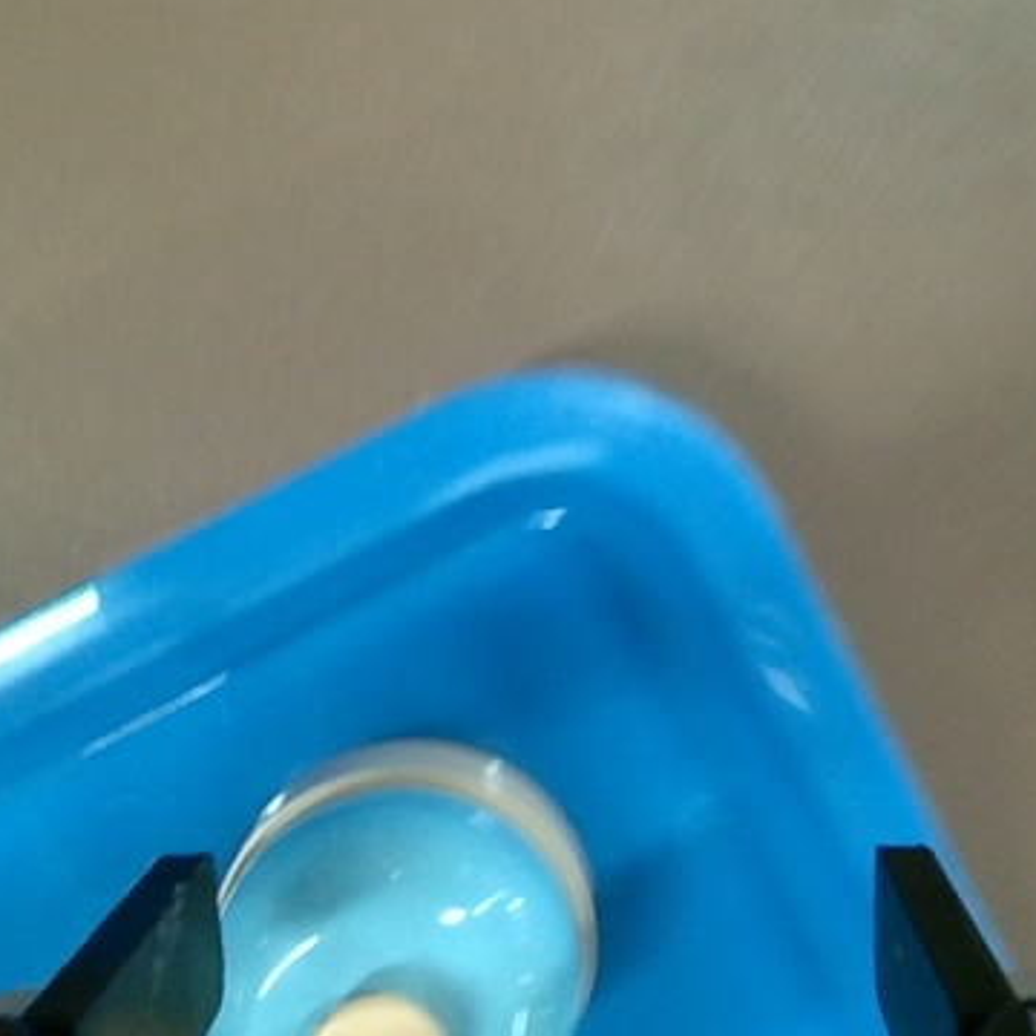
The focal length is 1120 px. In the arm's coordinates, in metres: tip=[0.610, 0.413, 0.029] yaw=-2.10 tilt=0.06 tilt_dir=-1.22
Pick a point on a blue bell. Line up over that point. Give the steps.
Blue bell: pixel (398, 962)
Where the gripper would land: (548, 824)
Gap right in the picture ≈ -0.022 m
Gap up in the picture ≈ -0.013 m
Picture right, in the arm's axes = (cos(yaw), sin(yaw)) = (cos(-2.10), sin(-2.10)) = (-0.505, -0.863)
Picture up, in the arm's axes = (-sin(yaw), cos(yaw)) = (0.863, -0.505)
Move = gap right · picture right + gap up · picture up = -0.022 · (-0.505, -0.863) + (-0.013) · (0.863, -0.505) = (0.000, 0.026) m
Goal = tip + move = (0.610, 0.413) + (0.000, 0.026) = (0.610, 0.439) m
Distance to move = √(0.000² + 0.026²) = 0.026 m
Lined up before moving (within 0.02 m)? 0.026 ≥ 0.02, so no
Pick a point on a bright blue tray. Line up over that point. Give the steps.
Bright blue tray: pixel (671, 530)
Where the gripper would land: (548, 824)
Gap right in the picture ≈ 0.020 m
Gap up in the picture ≈ 0.049 m
Picture right, in the arm's axes = (cos(yaw), sin(yaw)) = (cos(-2.10), sin(-2.10)) = (-0.505, -0.863)
Picture up, in the arm's axes = (-sin(yaw), cos(yaw)) = (0.863, -0.505)
Move = gap right · picture right + gap up · picture up = 0.020 · (-0.505, -0.863) + 0.049 · (0.863, -0.505) = (0.032, -0.042) m
Goal = tip + move = (0.610, 0.413) + (0.032, -0.042) = (0.642, 0.371) m
Distance to move = √(0.032² + (-0.042)²) = 0.053 m
Lined up before moving (within 0.02 m)? 0.053 ≥ 0.02, so no
